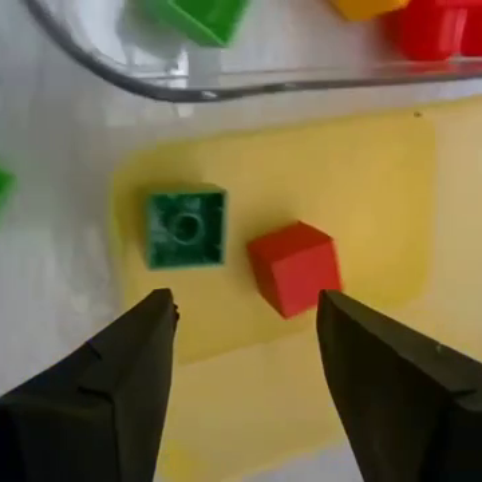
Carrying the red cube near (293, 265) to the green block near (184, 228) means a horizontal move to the left in the frame.
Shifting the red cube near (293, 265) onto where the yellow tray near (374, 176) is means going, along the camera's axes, 5 cm right, 5 cm up and 3 cm forward.
